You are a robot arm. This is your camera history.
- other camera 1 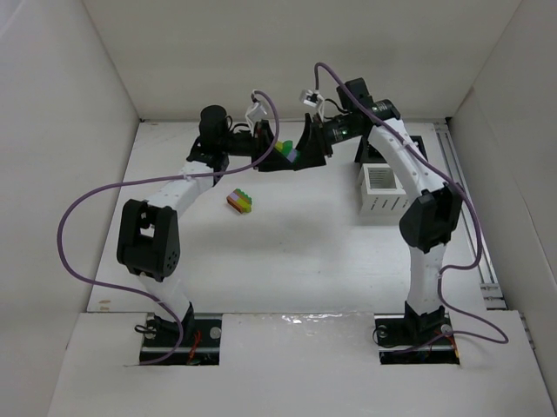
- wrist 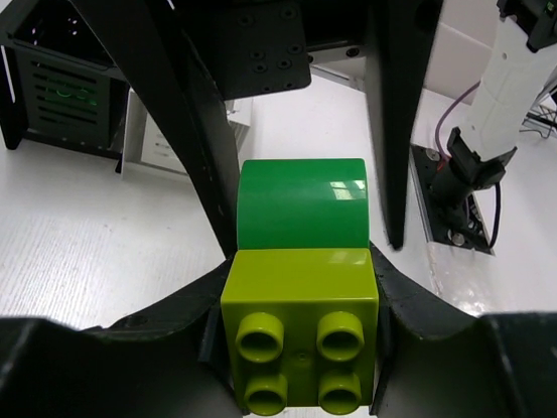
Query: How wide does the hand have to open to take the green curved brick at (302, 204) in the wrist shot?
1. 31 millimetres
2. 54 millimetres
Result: 1
